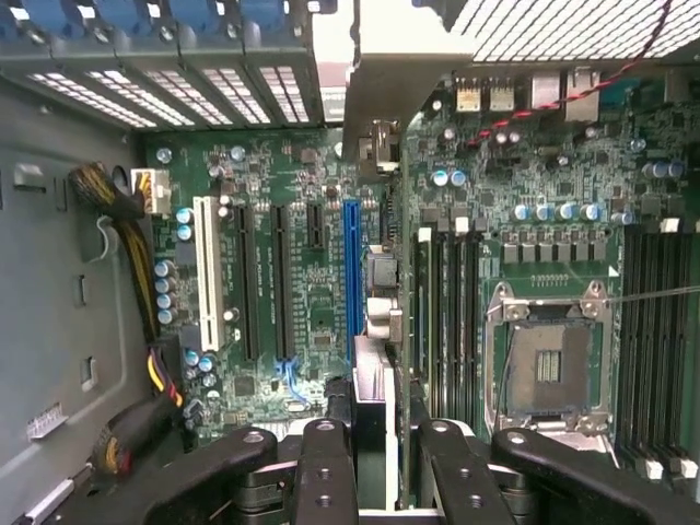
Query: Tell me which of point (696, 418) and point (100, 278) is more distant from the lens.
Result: Point (696, 418).
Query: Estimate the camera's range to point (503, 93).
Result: About 22.7 centimeters.
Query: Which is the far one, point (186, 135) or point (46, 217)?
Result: Point (186, 135).
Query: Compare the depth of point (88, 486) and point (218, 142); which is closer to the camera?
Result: Point (88, 486).
